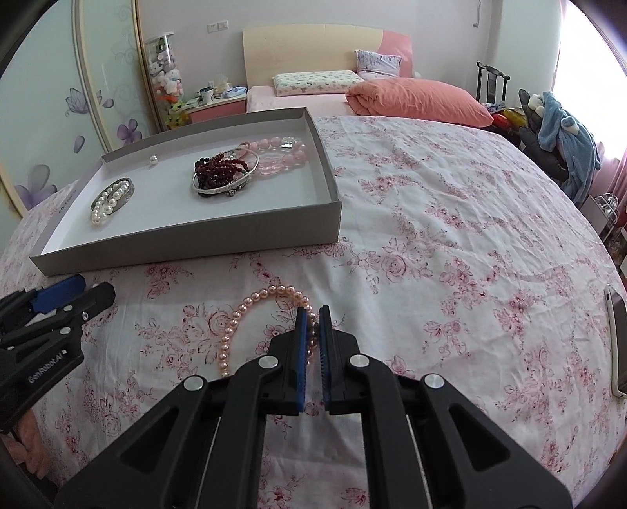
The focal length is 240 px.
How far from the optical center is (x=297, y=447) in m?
0.09

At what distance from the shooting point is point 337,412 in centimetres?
6.3

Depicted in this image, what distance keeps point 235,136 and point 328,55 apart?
1.97m

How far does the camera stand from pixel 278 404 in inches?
2.37

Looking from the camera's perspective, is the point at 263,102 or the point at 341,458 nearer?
the point at 341,458

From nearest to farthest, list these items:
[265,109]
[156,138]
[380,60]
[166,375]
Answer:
1. [166,375]
2. [156,138]
3. [265,109]
4. [380,60]

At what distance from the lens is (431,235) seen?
0.552 ft

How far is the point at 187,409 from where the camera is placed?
4.9 cm

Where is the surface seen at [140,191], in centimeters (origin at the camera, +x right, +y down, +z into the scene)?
(-19.9, -7.3, 22.0)

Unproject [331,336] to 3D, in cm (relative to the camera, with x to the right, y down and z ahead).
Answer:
(0.7, 3.2, 9.1)

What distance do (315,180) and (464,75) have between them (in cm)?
300.9

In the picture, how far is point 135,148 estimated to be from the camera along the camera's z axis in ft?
0.85

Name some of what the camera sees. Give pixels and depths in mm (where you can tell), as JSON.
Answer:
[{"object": "dark red bead bracelet", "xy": [221, 172]}, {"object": "white pearl bracelet", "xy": [108, 203]}, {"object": "pink pearl bracelet", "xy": [251, 309]}, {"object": "grey tray", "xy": [188, 246], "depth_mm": 144}, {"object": "phone", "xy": [617, 345]}, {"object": "pink bead bracelet", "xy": [282, 150]}]

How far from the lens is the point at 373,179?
216 mm

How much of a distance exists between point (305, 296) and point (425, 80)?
1424 mm

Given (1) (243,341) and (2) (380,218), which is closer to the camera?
(1) (243,341)

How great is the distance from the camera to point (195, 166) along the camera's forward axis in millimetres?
228

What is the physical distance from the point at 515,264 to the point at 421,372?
0.13 metres
